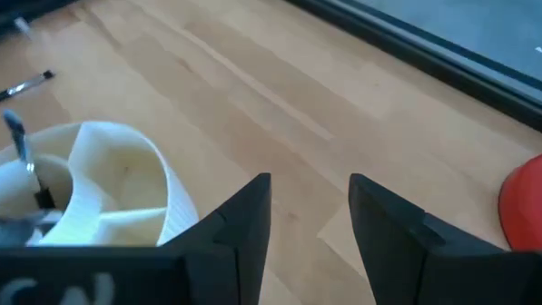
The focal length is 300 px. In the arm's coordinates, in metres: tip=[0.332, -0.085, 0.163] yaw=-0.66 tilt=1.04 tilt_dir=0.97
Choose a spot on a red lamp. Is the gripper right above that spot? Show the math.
Red lamp: at (540, 201)
Where the gripper would land: (312, 291)
Gap right in the picture ≈ 0.198 m
Gap up in the picture ≈ 0.063 m
Picture right, in the arm's axes = (cos(yaw), sin(yaw)) = (cos(-0.66), sin(-0.66)) = (0.790, -0.613)
Picture up, in the arm's axes = (-sin(yaw), cos(yaw)) = (0.613, 0.790)
Move = gap right × picture right + gap up × picture up = 0.198 × (0.790, -0.613) + 0.063 × (0.613, 0.790) = (0.195, -0.072) m
Goal = tip + move = (0.332, -0.085) + (0.195, -0.072) = (0.527, -0.157) m
Distance to move = √(0.195² + (-0.072)²) = 0.208 m
Lined up (within 0.02 m)? 0.208 ≥ 0.02, so no
